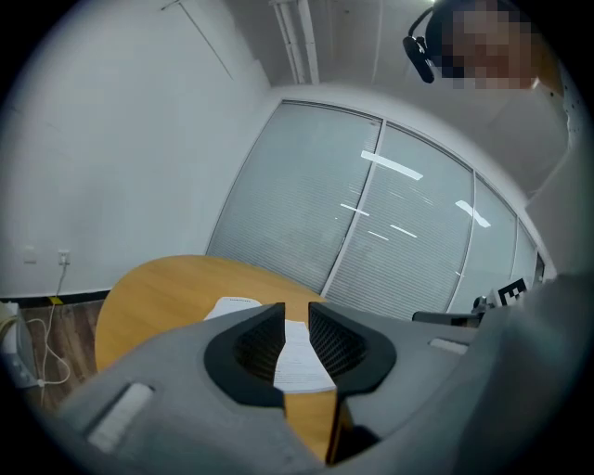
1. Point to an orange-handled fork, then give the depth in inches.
Not in this picture.
2. If I'm looking through this camera, how far away is the point at column 190, row 263 in inches?
21.5 in.
3. What distance is the blinds at column 306, row 214 from the camera at in inches?
41.9 in.
